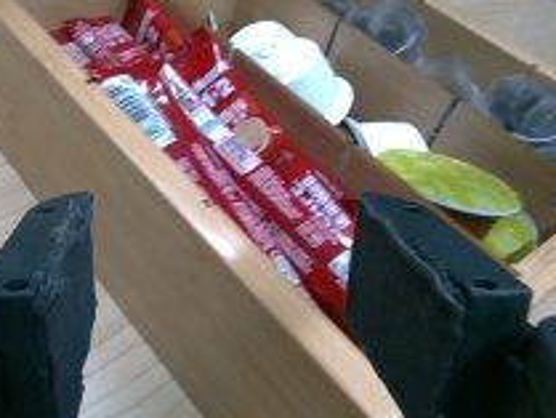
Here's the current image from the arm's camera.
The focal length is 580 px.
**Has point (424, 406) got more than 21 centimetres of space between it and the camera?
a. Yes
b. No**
b

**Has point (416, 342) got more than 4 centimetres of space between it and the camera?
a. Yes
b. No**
a

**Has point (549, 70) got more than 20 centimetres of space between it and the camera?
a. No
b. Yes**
b

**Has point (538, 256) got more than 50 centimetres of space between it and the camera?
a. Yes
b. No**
b

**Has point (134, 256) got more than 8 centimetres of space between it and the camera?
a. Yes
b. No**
a

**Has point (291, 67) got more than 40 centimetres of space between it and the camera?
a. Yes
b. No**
b

